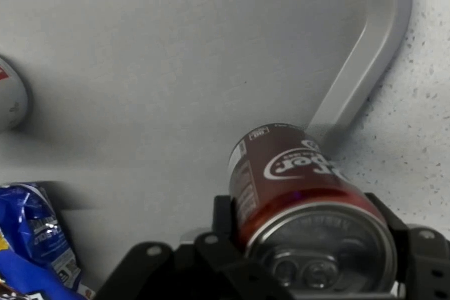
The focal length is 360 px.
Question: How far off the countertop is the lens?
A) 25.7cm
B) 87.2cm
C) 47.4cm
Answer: A) 25.7cm

